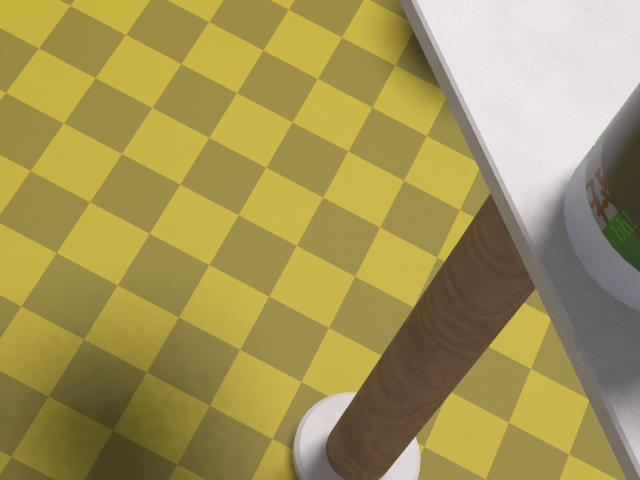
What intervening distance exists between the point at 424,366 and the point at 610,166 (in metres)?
0.180

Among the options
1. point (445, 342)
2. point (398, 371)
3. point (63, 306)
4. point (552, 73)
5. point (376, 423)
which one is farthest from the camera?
point (63, 306)

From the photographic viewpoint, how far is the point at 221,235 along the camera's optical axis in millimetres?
680

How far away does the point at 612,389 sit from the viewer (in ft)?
1.200

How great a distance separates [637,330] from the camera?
0.376 metres

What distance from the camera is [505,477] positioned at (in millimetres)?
655

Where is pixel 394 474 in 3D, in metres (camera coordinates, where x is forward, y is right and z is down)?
(0.634, 0.032, 0.102)

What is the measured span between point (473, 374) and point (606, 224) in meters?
0.317

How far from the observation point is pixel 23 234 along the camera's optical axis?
2.152 feet

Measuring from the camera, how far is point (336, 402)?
0.644m

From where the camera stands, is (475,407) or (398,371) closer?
(398,371)

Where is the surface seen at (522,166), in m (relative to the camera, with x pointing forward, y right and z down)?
(0.393, 0.055, -0.020)

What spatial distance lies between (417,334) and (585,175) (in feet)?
0.505

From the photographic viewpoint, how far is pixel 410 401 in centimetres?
55.1

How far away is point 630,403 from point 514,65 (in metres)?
0.103

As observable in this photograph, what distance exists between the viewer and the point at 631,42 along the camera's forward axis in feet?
1.390

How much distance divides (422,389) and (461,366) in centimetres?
2.4

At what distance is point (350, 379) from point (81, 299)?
12.6 cm

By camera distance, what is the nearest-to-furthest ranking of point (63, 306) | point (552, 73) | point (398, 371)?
point (552, 73) → point (398, 371) → point (63, 306)

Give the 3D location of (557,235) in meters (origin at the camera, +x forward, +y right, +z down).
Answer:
(0.385, 0.063, -0.001)

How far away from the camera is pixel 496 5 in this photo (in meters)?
0.418

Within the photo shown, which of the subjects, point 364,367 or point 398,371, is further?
point 364,367

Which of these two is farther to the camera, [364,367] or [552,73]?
[364,367]
